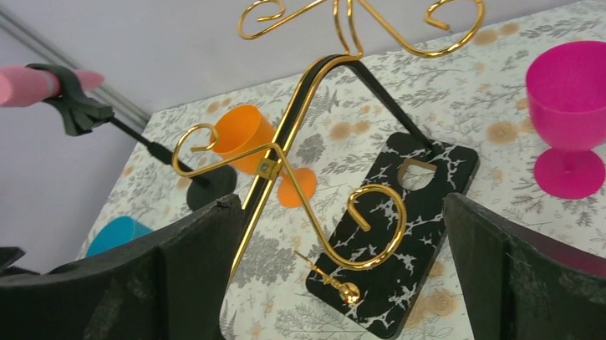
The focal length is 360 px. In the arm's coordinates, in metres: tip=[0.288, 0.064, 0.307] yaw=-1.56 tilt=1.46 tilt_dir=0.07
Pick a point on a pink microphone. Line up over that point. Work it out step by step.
Pink microphone: pixel (19, 86)
Where the gripper would land: (470, 315)
Offset right in the picture: about -0.374 m
Offset up in the picture: about 0.201 m
Picture right, in the arm's axes = (cos(yaw), sin(yaw)) = (cos(-1.56), sin(-1.56)) = (0.011, -1.000)
Picture up, in the arm's axes = (-sin(yaw), cos(yaw)) = (1.000, 0.011)
Move = offset right * picture right + offset up * picture up = -0.374 * (0.011, -1.000) + 0.201 * (1.000, 0.011) = (0.197, 0.376) m
Goal = tip + move = (0.288, 0.064) + (0.197, 0.376) = (0.485, 0.440) m
Distance to move = sqrt(0.197^2 + 0.376^2) = 0.424 m
Lined up already (within 0.02 m)? 0.424 >= 0.02, so no
